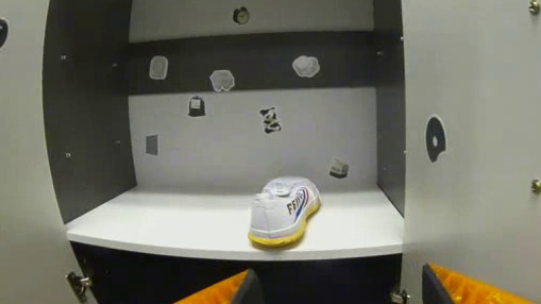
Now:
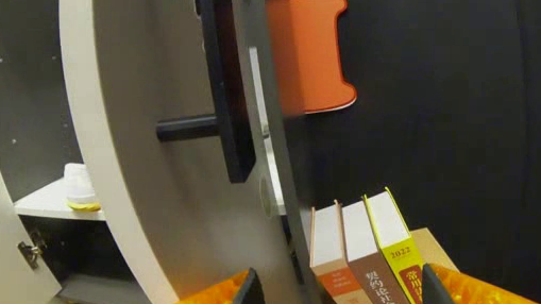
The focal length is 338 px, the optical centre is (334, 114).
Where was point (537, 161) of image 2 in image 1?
out of view
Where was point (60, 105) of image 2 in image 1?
[117, 122]
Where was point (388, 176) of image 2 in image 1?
hidden
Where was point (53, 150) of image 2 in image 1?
[107, 170]
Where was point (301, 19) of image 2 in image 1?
hidden
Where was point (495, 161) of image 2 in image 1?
hidden
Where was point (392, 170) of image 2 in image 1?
hidden
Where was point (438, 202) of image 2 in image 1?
hidden
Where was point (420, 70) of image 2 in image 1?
hidden
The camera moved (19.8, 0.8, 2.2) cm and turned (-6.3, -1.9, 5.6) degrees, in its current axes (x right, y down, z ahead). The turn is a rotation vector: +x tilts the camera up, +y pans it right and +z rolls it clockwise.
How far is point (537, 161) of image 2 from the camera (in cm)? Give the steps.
Same point in image 1: out of view, so can't triangulate
Estimated depth ~ 83.2 cm
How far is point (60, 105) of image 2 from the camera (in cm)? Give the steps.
Same point in image 1: (117, 122)
Lens distortion: too large to triangulate
Estimated depth ~ 57.8 cm
